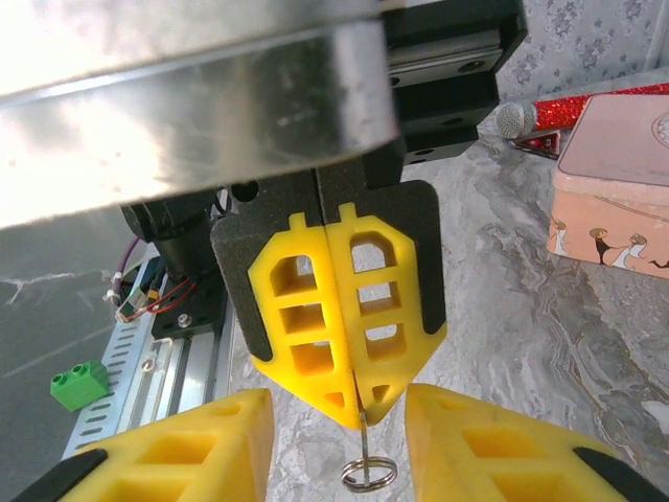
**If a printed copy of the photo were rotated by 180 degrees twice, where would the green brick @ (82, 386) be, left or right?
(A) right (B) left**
B

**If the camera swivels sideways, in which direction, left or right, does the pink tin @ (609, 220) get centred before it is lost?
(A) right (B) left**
A

